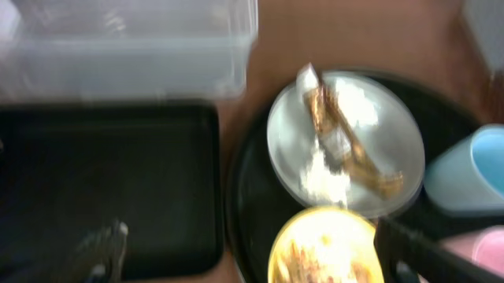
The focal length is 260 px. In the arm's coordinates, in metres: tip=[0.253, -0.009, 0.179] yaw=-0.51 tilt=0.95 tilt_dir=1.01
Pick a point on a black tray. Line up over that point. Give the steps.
Black tray: pixel (104, 164)
Where the gripper would land: (238, 260)
Error right in the image ≈ -0.160 m
Error up in the image ≈ 0.100 m
Image right, in the arm's axes = (cos(yaw), sin(yaw)) = (cos(-0.51), sin(-0.51)) = (0.873, -0.488)
Image up, in the arm's axes = (-sin(yaw), cos(yaw)) = (0.488, 0.873)
Move = error right × image right + error up × image up = -0.160 × (0.873, -0.488) + 0.100 × (0.488, 0.873) = (-0.091, 0.165) m
Goal = tip + move = (0.253, -0.009) + (-0.091, 0.165) = (0.162, 0.156) m
Length of the move = √((-0.091)² + 0.165²) = 0.188 m
Already lined up (within 0.02 m)? 0.188 ≥ 0.02, so no
